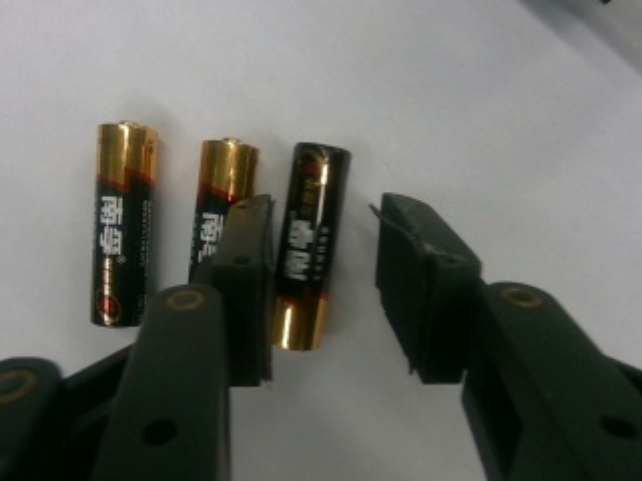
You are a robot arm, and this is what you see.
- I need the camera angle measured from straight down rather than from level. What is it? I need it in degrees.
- 5°
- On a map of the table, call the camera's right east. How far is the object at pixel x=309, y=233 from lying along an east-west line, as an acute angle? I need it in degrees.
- 82°
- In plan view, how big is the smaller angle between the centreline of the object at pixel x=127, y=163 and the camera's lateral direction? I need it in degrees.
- 87°
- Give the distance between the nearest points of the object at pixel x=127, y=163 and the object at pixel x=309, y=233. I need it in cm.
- 3cm
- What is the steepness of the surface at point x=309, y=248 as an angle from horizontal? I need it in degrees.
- 4°
